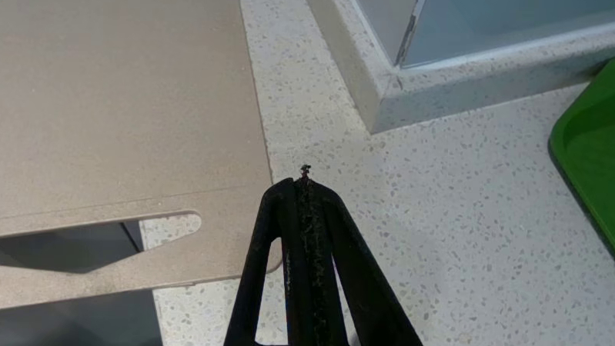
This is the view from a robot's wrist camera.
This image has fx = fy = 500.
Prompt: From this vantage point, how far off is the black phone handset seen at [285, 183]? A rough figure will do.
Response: I can't find the black phone handset in this picture.

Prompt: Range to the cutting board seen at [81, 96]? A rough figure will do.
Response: About 0.35 meters.

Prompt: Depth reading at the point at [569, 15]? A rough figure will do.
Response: About 0.34 meters.

